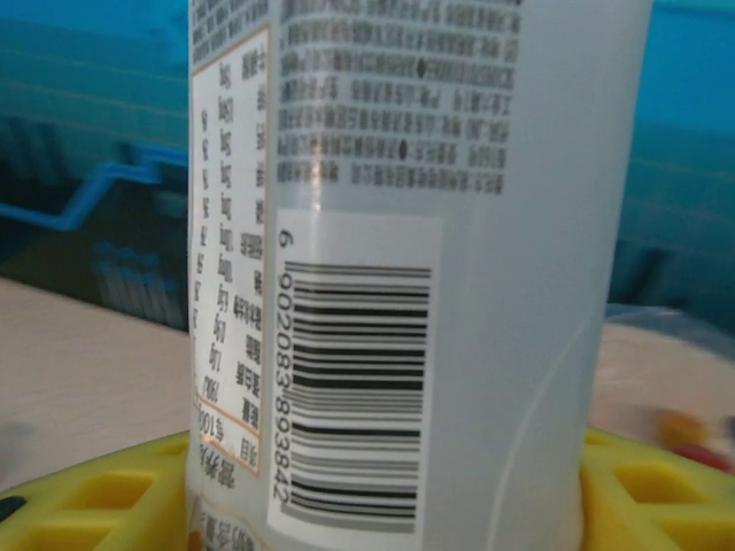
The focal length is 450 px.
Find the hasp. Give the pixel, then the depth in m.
hasp not visible

How far is the point at (x=695, y=273) from the point at (x=617, y=256) (m)? Just the number.
0.067

Where in the image can you see a tall bottle?
(x=425, y=230)

Find the distance between the point at (x=196, y=410) and the point at (x=157, y=41). Use m. Just the number.
0.466

